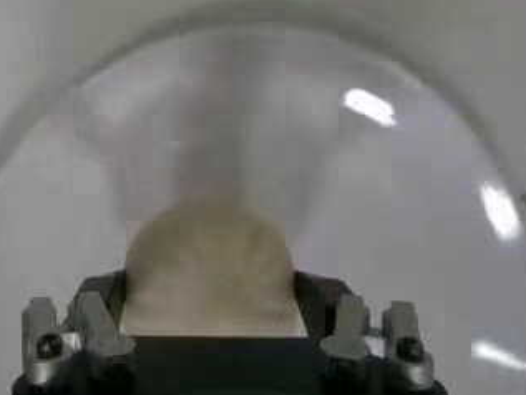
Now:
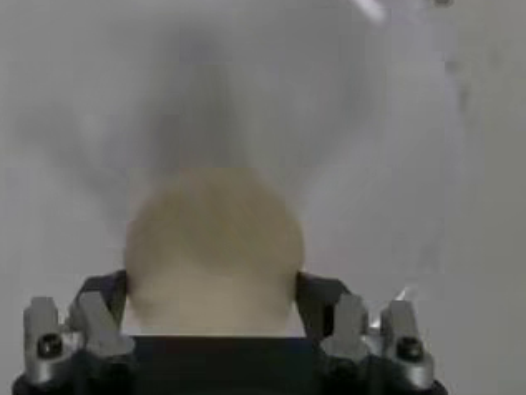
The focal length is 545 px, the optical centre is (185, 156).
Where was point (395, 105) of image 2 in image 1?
[466, 301]
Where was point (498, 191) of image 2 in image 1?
out of view
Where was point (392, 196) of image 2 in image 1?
[449, 382]
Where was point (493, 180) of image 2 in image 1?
out of view
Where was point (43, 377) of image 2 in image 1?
on the gripper
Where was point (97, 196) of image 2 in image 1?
hidden
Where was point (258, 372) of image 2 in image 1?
on the gripper
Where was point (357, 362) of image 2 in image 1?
on the gripper
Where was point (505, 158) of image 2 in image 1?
out of view
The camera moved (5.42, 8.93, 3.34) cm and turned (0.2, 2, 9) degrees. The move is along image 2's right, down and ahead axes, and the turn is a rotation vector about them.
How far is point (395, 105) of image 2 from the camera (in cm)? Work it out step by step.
In image 1: (466, 301)
Lens distortion: small
Corrected for the turn = (466, 301) rotated by (-0.2, -2, -9) degrees = (461, 257)
Disparity in y = 257 - 105 = 152 px
Pixels from centre = 257 - 156 = 101 px
Depth = (focal length * move down - pixels from centre * move ahead) / disparity = (545 * 8.93 - 101 * 3.34) / 152 = (4866.85 - 337.34) / 152 = 4529.51 / 152 = 29.8 cm
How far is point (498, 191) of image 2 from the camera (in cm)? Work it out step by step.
In image 1: out of view, so can't triangulate
Estimated depth ~ 30.9 cm
